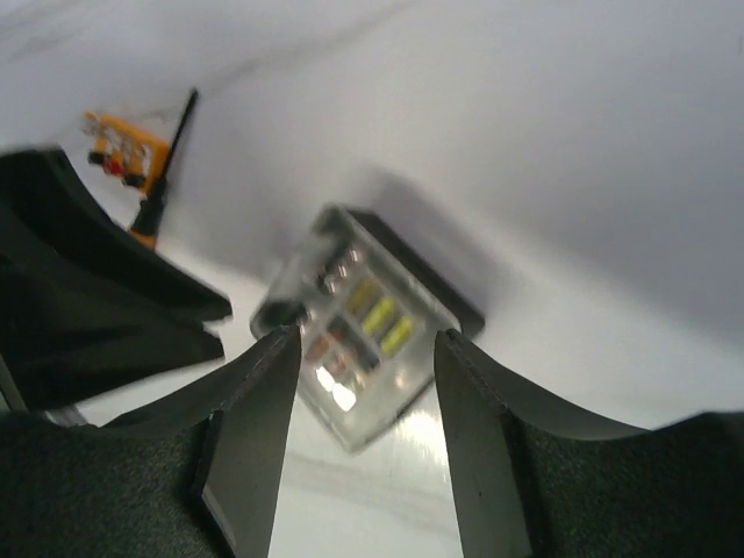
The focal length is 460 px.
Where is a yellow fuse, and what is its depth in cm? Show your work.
Position in the image: (401, 330)
Opposite edges: (383, 352), (411, 319)
Size in pixels = sqrt((411 - 383)^2 + (352 - 319)^2) = 43 px
Real size: about 2.0 cm
Depth = focal length * real size / size in pixels = 460 * 2.0 / 43 = 21.4 cm
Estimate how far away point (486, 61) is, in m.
0.207
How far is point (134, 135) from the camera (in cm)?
32.9
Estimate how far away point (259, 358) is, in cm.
11.0
